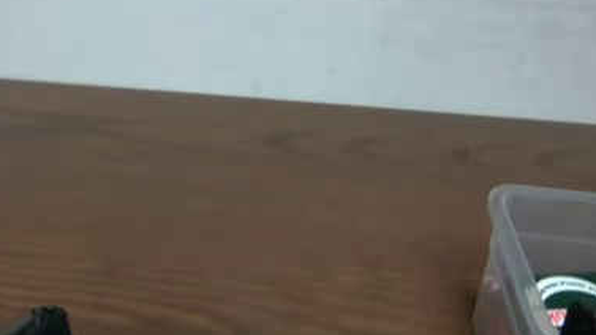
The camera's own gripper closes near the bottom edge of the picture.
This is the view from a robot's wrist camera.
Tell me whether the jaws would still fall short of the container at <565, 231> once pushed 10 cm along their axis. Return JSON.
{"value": true}
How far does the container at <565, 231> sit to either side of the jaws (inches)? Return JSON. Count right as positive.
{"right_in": 6.5}
